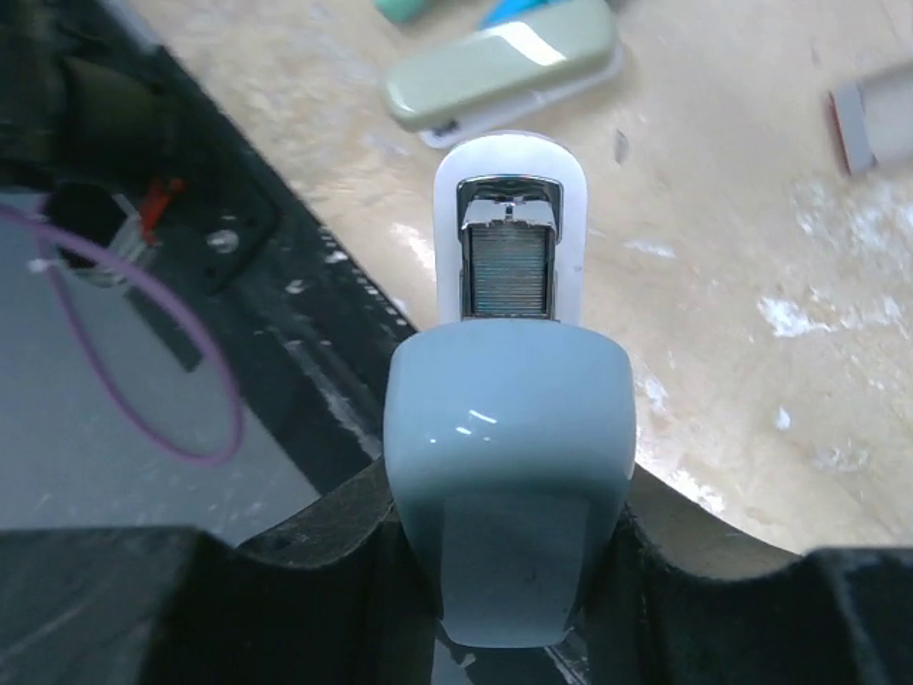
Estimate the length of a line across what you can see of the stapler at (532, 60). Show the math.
Actual size ≈ 10.1 cm
Endpoints: (392, 117), (615, 28)
Size in pixels = sqrt((615 - 392)^2 + (117 - 28)^2) = 240 px
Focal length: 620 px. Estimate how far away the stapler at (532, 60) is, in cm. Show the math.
Distance from the camera = focal length * actual size / size in pixels = 620 * 10.1 / 240 = 26.1 cm
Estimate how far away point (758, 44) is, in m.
0.274
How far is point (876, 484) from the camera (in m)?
0.283
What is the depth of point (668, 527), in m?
0.077
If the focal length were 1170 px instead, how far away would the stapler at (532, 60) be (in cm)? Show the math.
Distance from the camera = focal length * actual size / size in pixels = 1170 * 10.1 / 240 = 49.2 cm
